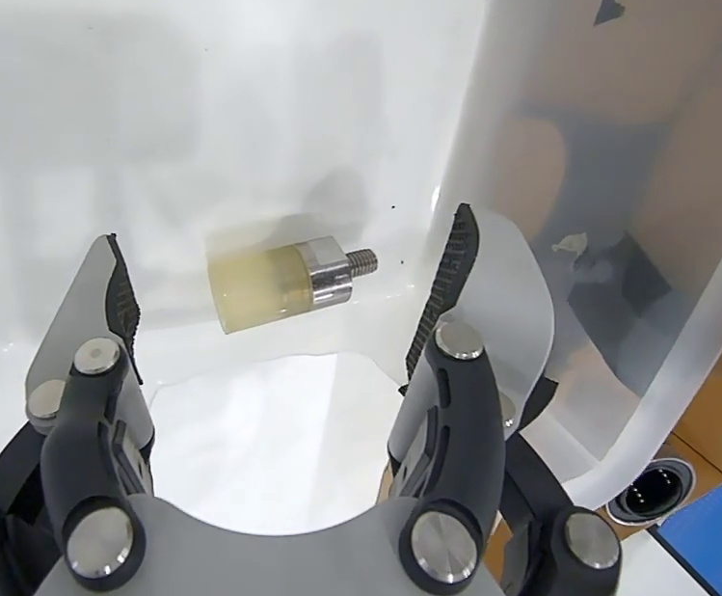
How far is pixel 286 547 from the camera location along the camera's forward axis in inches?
2.52

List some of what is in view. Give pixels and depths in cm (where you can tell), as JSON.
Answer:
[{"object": "clear tray", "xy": [573, 118]}, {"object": "stud-ended bumper", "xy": [276, 290], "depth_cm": 15.4}]

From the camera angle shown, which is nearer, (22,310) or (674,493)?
(22,310)

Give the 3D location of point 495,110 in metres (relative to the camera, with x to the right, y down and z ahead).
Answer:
(0.042, -0.059, 0.151)

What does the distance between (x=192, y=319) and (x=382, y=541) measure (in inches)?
4.94

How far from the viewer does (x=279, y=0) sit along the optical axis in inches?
4.78

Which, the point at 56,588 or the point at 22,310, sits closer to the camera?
the point at 56,588

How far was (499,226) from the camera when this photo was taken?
4.34 inches

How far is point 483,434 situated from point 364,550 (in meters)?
0.026

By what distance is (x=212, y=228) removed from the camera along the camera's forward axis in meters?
0.153

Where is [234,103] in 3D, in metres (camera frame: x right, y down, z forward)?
(-0.040, -0.058, 0.133)

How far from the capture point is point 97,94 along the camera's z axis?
0.374 feet

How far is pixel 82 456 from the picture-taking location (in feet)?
0.222

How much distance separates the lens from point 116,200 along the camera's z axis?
0.133 meters

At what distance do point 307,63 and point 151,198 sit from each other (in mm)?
65

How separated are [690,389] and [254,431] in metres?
0.167

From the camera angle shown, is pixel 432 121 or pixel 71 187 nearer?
pixel 71 187

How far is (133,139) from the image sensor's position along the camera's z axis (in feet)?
0.409
